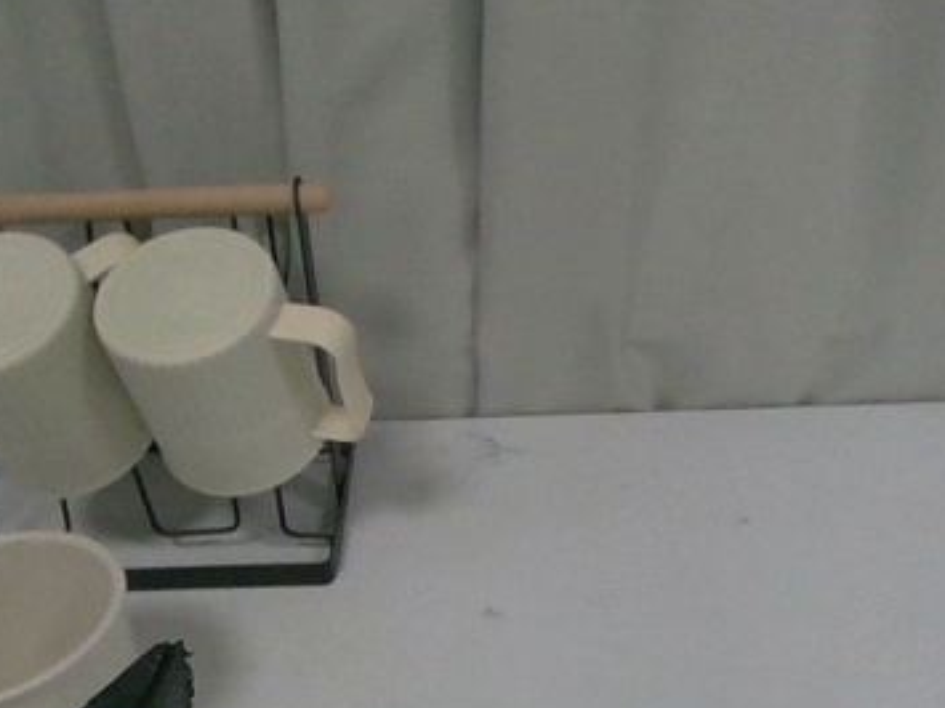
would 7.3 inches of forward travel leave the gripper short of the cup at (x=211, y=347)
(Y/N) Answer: Y.
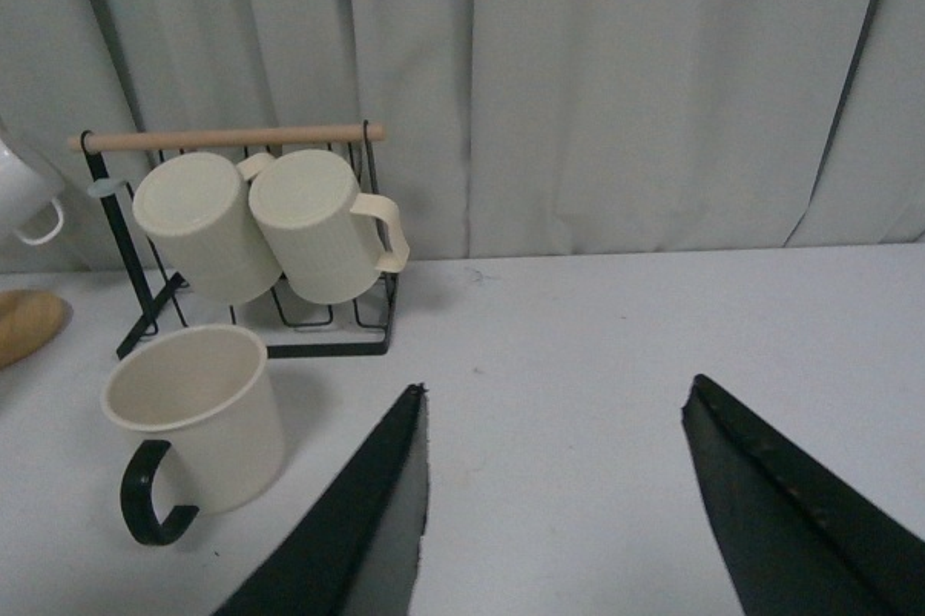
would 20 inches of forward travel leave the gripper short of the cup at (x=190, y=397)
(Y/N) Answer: N.
